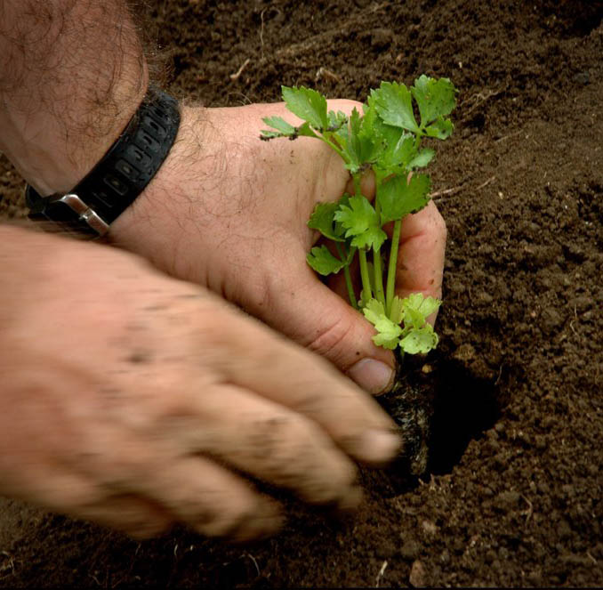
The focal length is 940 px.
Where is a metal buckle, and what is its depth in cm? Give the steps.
Position in the image: (83, 212)
Edge pixels: (57, 195), (108, 230)
Size in the image = √((108 − 57)² + (230 − 195)²) = 62 px
Actual size ≈ 2.4 cm
Distance from the camera = focal length × actual size / size in the image = 940 × 2.4 / 62 = 36.4 cm
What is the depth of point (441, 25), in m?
0.470
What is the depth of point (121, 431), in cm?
27.8
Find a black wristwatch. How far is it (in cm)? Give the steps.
Position in the image: (114, 172)
Edge pixels: (60, 225), (178, 108)
Size in the image = √((178 − 60)² + (225 − 108)²) = 166 px
Actual size ≈ 6.6 cm
Distance from the camera = focal length × actual size / size in the image = 940 × 6.6 / 166 = 37.4 cm
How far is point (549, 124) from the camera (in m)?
0.434
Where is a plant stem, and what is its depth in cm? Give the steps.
Position in the image: (363, 252)
Edge pixels: (356, 173), (366, 301)
Size in the image = √((366 − 356)² + (301 − 173)²) = 128 px
Actual size ≈ 5.1 cm
Distance from the camera = focal length × actual size / size in the image = 940 × 5.1 / 128 = 37.5 cm
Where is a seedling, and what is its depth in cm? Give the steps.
Position in the image: (391, 201)
Edge pixels: (373, 89), (389, 348)
Size in the image = √((389 − 373)² + (348 − 89)²) = 259 px
Actual size ≈ 9.9 cm
Distance from the camera = focal length × actual size / size in the image = 940 × 9.9 / 259 = 35.9 cm
